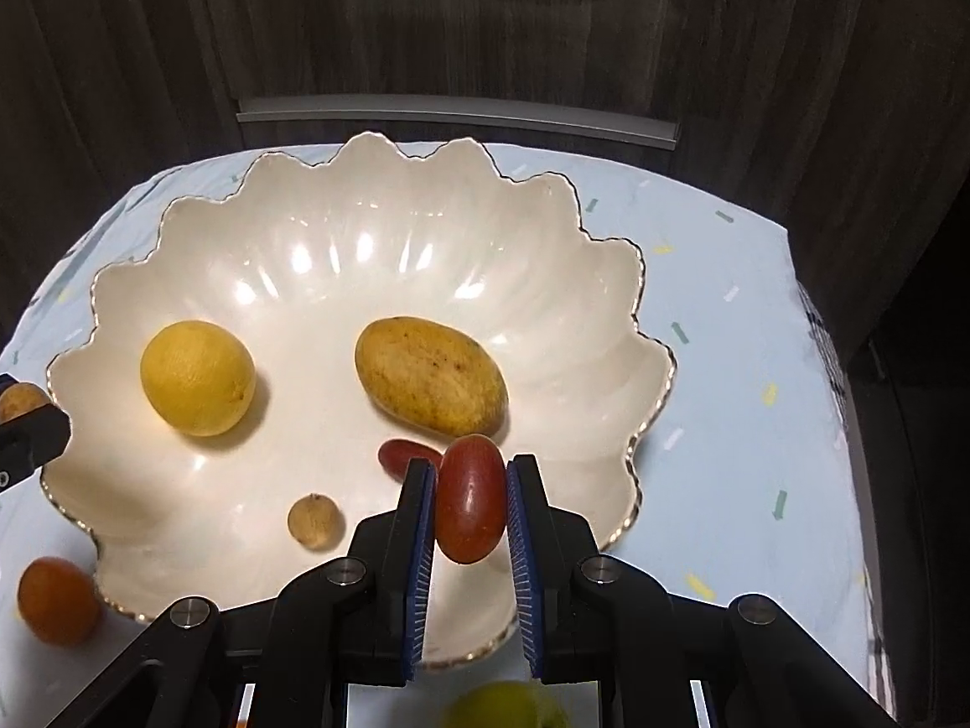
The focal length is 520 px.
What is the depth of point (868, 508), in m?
0.573
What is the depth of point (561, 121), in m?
0.557
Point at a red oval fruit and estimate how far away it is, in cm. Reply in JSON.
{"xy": [470, 497], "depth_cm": 10.9}
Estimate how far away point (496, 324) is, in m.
0.274
